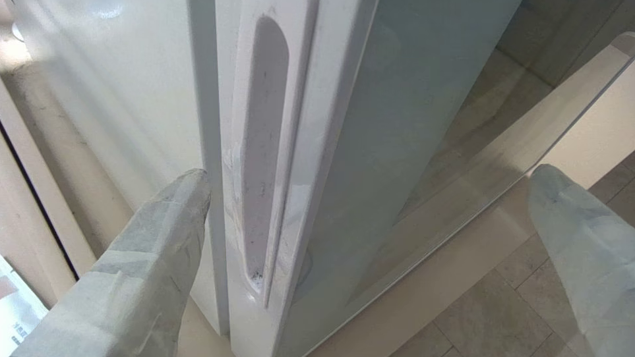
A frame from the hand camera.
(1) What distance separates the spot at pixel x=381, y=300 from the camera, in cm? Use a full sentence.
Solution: Seen from the camera, the spot at pixel x=381, y=300 lies at a depth of 38.0 centimeters.
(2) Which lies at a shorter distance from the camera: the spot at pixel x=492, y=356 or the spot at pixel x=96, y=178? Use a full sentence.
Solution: In this photo, of the spot at pixel x=492, y=356 and the spot at pixel x=96, y=178, the one closer to the camera is the spot at pixel x=96, y=178.
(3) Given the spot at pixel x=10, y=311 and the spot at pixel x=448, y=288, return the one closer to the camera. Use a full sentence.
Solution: Of the spot at pixel x=10, y=311 and the spot at pixel x=448, y=288, the shallower in depth is the spot at pixel x=10, y=311.
